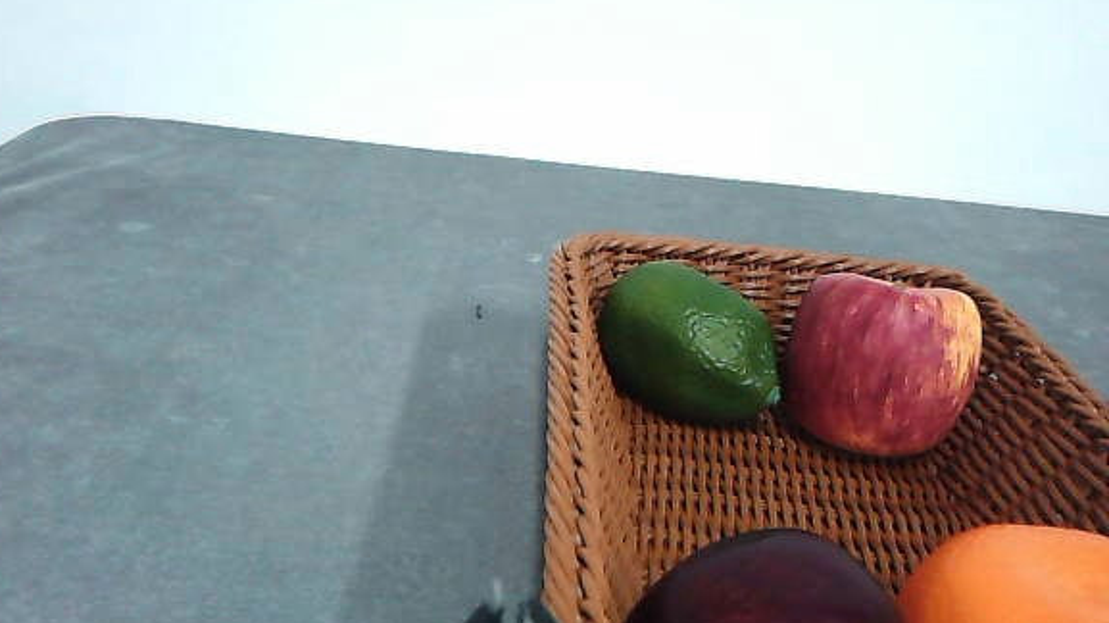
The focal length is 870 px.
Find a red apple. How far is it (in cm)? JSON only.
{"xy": [881, 356], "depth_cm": 32.4}
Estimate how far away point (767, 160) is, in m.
0.705
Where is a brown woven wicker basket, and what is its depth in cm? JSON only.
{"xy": [644, 487], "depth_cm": 33.1}
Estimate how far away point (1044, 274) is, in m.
0.596
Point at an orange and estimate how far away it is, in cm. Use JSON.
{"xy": [1004, 610], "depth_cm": 21.1}
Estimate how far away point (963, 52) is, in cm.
65.5
